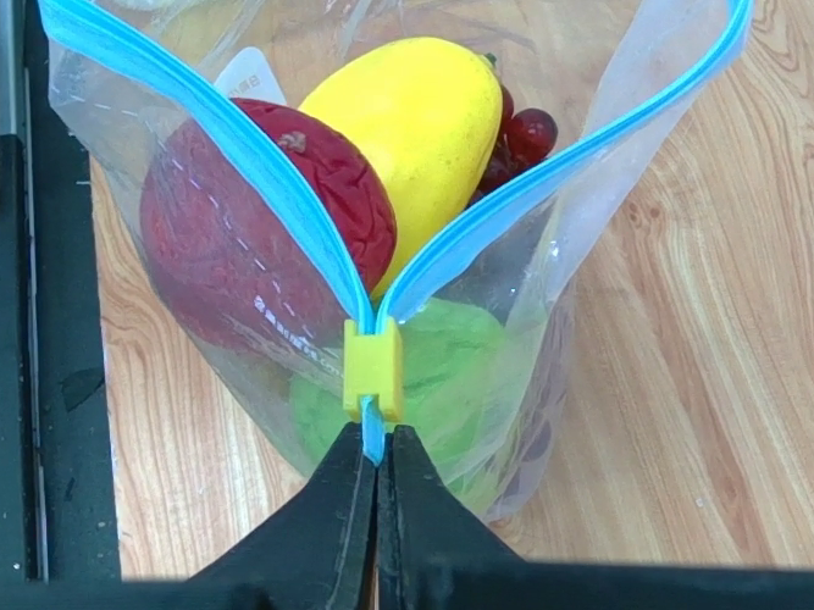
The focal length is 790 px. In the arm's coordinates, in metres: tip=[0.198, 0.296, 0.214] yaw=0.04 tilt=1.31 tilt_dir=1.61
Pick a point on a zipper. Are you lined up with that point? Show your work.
Zipper: at (271, 173)
Spot straight below the gripper: (371, 446)
Error right in the image ≈ -0.017 m
Error up in the image ≈ 0.037 m
Image right, in the arm's axes = (cos(yaw), sin(yaw)) = (cos(0.04), sin(0.04)) = (0.999, 0.040)
Image up, in the arm's axes = (-sin(yaw), cos(yaw)) = (-0.040, 0.999)
Move = error right · image right + error up · image up = -0.017 · (0.999, 0.040) + 0.037 · (-0.040, 0.999) = (-0.018, 0.036) m
Target = tip + move = (0.198, 0.296) + (-0.018, 0.036) = (0.180, 0.332) m
Distance to move = √((-0.018)² + 0.036²) = 0.040 m
Lined up (within 0.02 m)? 0.040 ≥ 0.02, so no
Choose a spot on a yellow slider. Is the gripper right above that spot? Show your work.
Yellow slider: at (372, 369)
Spot straight below the gripper: (371, 446)
Error right in the image ≈ 0.001 m
Error up in the image ≈ 0.004 m
Image right, in the arm's axes = (cos(yaw), sin(yaw)) = (cos(0.04), sin(0.04)) = (0.999, 0.040)
Image up, in the arm's axes = (-sin(yaw), cos(yaw)) = (-0.040, 0.999)
Move = error right · image right + error up · image up = 0.001 · (0.999, 0.040) + 0.004 · (-0.040, 0.999) = (0.001, 0.004) m
Target = tip + move = (0.198, 0.296) + (0.001, 0.004) = (0.199, 0.300) m
Distance to move = √(0.001² + 0.004²) = 0.004 m
Lined up (within 0.02 m)? 0.004 < 0.02, so yes
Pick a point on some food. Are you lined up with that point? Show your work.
Food: at (410, 103)
Spot straight below the gripper: (371, 446)
Error right in the image ≈ 0.012 m
Error up in the image ≈ 0.125 m
Image right, in the arm's axes = (cos(yaw), sin(yaw)) = (cos(0.04), sin(0.04)) = (0.999, 0.040)
Image up, in the arm's axes = (-sin(yaw), cos(yaw)) = (-0.040, 0.999)
Move = error right · image right + error up · image up = 0.012 · (0.999, 0.040) + 0.125 · (-0.040, 0.999) = (0.007, 0.125) m
Target = tip + move = (0.198, 0.296) + (0.007, 0.125) = (0.205, 0.421) m
Distance to move = √(0.007² + 0.125²) = 0.125 m
Lined up (within 0.02 m)? 0.125 ≥ 0.02, so no
